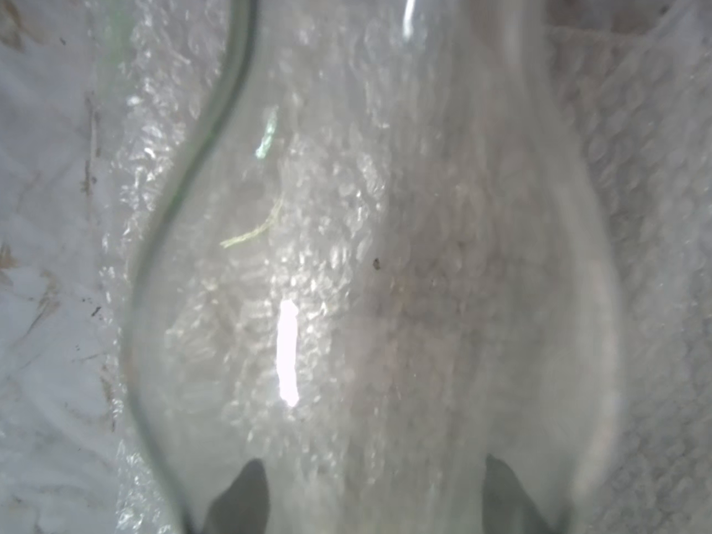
Input: Give the depth of pixel (588, 71) relative to the camera. In millimetres, please.
Output: 136 millimeters
Input: the depth at pixel (711, 524) (millimetres)?
Output: 188 millimeters
Input: Quick one: depth of pixel (95, 153) (millimetres)?
Output: 139 millimeters
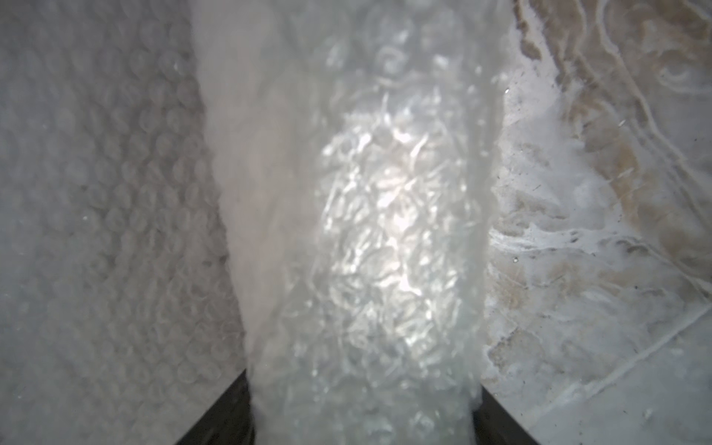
Input: Give the depth of pixel (593, 55) relative to the camera. In millimetres, please.
Output: 99 millimeters
Input: the depth at pixel (442, 417) (millimetres)?
Output: 64 millimeters
Input: Quick one: depth of pixel (64, 271) (millimetres)?
Output: 117 millimeters
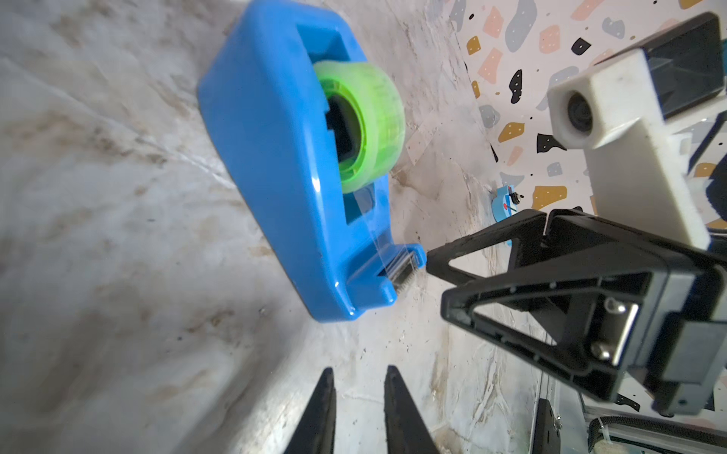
Input: Give the depth of pixel (129, 192) relative to the camera. In millimetres, please.
Output: 85 millimeters
Input: the depth at pixel (100, 270) (millimetres)?
Output: 77 millimeters
Input: Quick one: depth of pixel (474, 53) (millimetres)?
Output: 424 millimeters
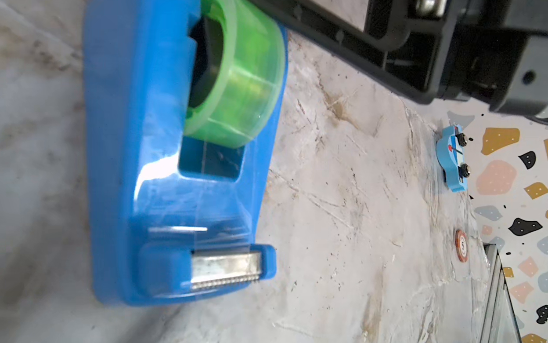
Input: Give the depth of pixel (31, 283) relative to the camera. In millimetres, please.
Output: 91 millimeters
Input: the depth at pixel (380, 72) (millimetres)?
Output: 90 millimeters
Input: Quick one: depth of pixel (471, 178) (millimetres)?
Output: 483 millimeters
